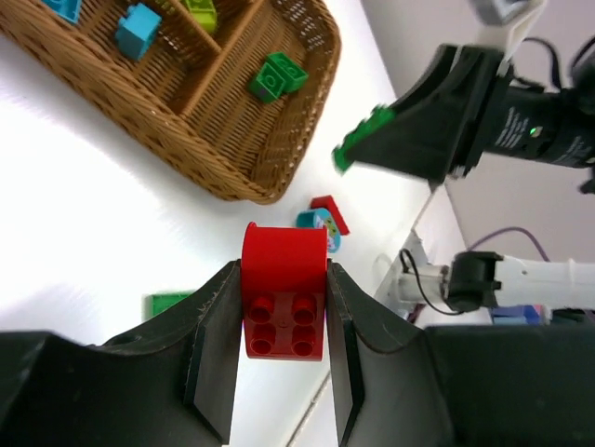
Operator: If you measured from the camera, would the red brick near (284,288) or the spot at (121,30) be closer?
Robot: Closer: the red brick near (284,288)
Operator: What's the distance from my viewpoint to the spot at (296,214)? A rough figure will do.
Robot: Depth: 48 cm.
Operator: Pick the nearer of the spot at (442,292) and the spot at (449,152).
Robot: The spot at (449,152), by the look of it.
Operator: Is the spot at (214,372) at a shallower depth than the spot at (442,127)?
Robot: yes
